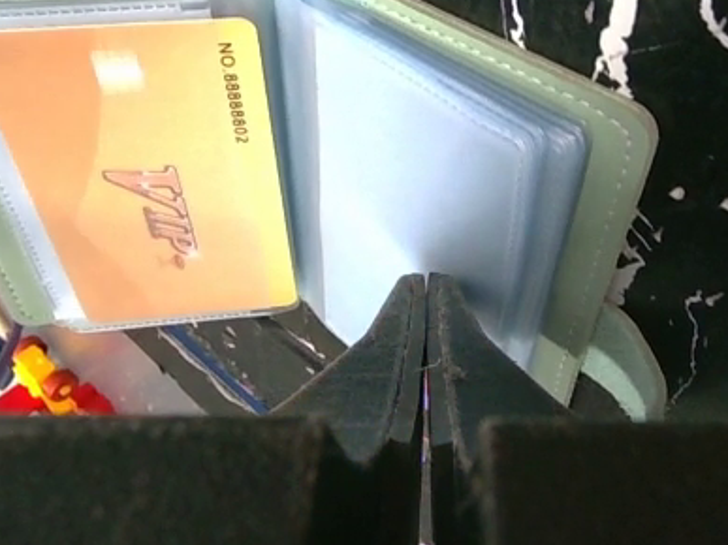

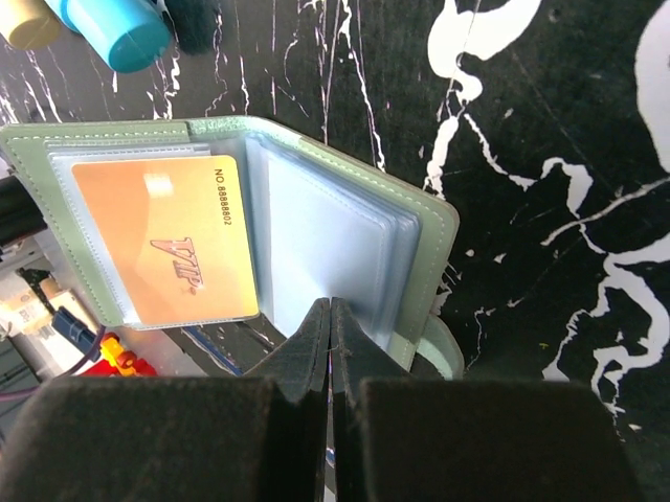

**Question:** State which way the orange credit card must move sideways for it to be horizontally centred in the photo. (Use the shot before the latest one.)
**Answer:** right

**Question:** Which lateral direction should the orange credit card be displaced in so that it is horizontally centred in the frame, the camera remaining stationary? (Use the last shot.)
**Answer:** right

